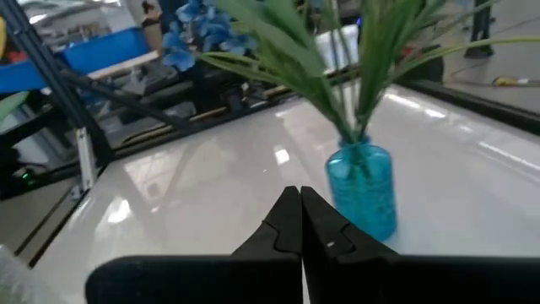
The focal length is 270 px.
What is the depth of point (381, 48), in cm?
20.6
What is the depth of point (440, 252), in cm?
25.4
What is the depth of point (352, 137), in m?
0.252
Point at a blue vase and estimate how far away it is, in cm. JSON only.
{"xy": [363, 190], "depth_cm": 25.9}
